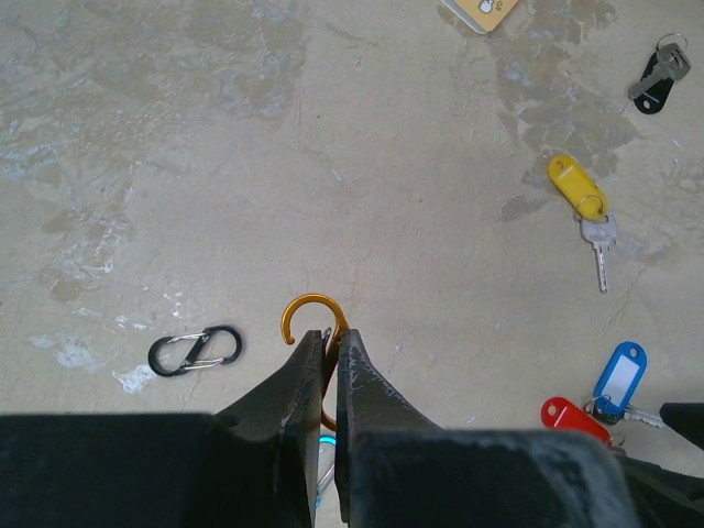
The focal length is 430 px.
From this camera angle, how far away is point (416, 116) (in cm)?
26.9

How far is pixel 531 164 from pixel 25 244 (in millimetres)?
304

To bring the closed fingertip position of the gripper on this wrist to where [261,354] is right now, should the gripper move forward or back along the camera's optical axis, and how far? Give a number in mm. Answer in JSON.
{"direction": "forward", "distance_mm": 97}

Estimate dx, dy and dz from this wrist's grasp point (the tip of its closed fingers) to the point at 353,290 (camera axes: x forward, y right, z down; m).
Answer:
(0.106, 0.006, -0.011)

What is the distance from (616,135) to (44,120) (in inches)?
14.00

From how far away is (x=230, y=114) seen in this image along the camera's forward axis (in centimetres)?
25.5

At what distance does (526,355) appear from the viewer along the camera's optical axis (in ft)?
0.86

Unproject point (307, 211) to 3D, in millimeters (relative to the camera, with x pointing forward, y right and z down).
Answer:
(255, -30, -33)

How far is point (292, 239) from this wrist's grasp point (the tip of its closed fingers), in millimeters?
117

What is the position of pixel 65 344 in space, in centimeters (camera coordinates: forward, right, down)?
(23.3, -16.1, 4.2)

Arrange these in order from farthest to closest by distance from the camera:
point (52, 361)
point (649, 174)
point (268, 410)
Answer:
1. point (649, 174)
2. point (52, 361)
3. point (268, 410)

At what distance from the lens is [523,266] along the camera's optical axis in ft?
0.88

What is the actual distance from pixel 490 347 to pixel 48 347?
25.2 centimetres

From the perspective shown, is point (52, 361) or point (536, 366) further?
point (536, 366)

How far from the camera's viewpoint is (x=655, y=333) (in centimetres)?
27.5

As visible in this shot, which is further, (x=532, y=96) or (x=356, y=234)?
(x=532, y=96)

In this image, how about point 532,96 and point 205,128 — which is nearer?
point 205,128

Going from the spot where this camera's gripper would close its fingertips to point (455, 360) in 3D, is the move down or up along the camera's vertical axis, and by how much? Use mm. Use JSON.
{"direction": "down", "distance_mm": 31}

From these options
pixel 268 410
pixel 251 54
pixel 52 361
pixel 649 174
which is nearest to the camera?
pixel 268 410

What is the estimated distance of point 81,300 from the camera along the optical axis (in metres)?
0.24

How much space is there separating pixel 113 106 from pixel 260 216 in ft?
0.35

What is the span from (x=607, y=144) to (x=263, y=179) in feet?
0.74

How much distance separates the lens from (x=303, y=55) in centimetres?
26.3

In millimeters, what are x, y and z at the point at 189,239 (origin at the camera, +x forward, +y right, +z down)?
(246, -97, -16)

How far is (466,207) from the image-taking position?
267 millimetres

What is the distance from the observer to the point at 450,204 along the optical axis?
0.27 metres

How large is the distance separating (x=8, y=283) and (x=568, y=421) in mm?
333
